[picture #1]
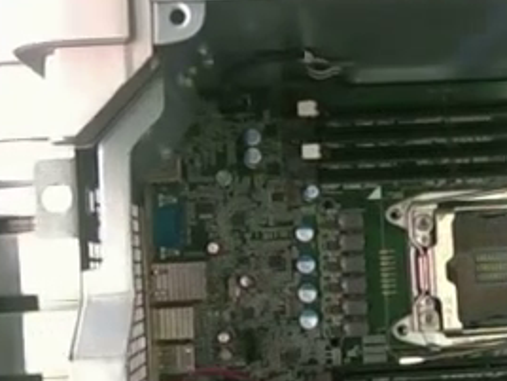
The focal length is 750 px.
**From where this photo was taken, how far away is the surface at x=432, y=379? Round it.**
Roughly 35 centimetres.

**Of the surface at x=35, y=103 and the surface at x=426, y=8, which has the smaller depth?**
The surface at x=426, y=8 is the nearer one.

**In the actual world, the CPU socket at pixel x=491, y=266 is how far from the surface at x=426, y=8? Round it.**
Approximately 16 centimetres.

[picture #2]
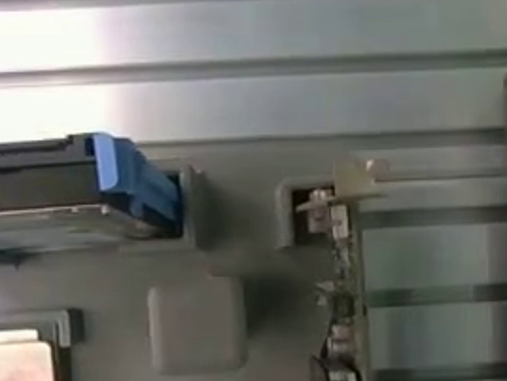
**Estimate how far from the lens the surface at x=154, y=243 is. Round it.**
Somewhere near 33 centimetres.

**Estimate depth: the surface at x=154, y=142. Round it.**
About 38 centimetres.

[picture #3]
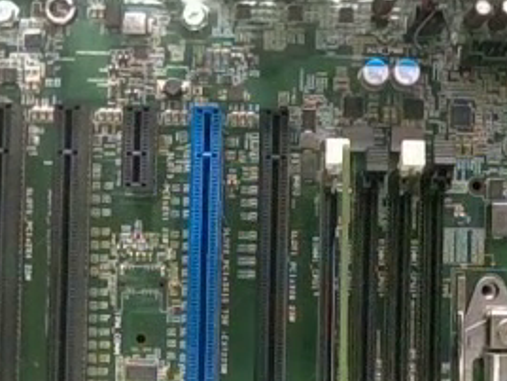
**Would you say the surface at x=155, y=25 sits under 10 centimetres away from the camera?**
no

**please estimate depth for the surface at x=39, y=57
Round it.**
24 centimetres, roughly.

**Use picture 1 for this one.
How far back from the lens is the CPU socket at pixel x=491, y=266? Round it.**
Somewhere near 35 centimetres.

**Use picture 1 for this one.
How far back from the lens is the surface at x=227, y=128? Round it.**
The camera is 37 centimetres from the surface at x=227, y=128.

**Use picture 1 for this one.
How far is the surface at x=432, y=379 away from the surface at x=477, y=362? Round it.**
roughly 2 centimetres

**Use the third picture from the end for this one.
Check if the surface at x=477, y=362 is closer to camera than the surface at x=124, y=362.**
no

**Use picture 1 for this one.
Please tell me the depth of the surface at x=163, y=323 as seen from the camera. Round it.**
33 centimetres from the camera.

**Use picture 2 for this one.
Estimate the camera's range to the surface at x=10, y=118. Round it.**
Depth: 39 centimetres.

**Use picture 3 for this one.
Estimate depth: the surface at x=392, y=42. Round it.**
24 centimetres.

